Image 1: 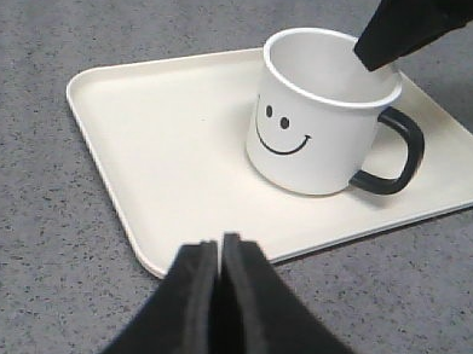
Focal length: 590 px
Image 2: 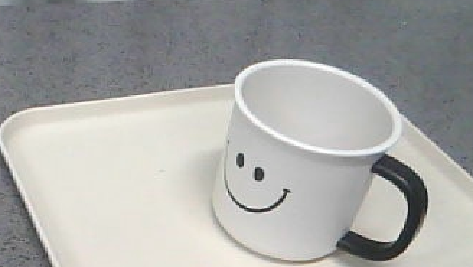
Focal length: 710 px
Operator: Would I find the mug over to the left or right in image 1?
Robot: right
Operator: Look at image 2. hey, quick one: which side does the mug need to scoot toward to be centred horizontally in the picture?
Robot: left
